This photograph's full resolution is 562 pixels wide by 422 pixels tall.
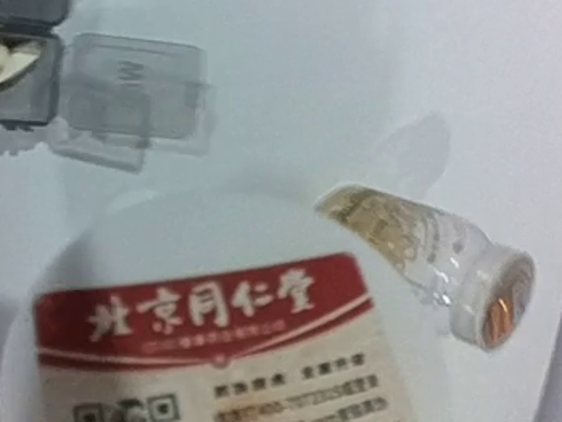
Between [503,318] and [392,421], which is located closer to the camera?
[392,421]

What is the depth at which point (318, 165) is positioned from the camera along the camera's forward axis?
0.795 ft

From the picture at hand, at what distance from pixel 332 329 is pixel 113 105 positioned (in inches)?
4.36

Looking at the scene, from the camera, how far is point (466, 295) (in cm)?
18.8

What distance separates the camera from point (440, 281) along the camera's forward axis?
7.72 inches

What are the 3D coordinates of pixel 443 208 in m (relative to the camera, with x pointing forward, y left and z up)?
(0.316, -0.095, 0.000)

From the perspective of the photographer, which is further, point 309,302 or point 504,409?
point 504,409

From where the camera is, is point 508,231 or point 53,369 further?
point 508,231

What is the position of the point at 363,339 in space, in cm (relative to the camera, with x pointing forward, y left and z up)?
(6.7, -1.0, -1.6)

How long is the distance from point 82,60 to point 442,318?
0.490ft

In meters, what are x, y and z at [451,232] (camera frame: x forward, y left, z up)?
(0.207, -0.066, -0.009)

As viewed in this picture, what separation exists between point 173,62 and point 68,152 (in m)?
0.048

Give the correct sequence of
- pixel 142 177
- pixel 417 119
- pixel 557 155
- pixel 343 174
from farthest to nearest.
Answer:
1. pixel 557 155
2. pixel 417 119
3. pixel 343 174
4. pixel 142 177

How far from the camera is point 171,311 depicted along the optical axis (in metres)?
0.062

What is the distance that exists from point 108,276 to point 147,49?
0.106 metres

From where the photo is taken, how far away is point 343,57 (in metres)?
0.236

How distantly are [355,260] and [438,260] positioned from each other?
13.8cm

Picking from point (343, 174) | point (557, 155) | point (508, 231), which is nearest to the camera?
point (343, 174)

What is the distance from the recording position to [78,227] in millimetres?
180

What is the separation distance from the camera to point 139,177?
0.622ft

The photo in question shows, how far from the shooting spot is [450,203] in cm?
32.0

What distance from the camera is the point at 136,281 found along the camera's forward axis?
0.205ft

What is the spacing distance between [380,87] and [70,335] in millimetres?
222
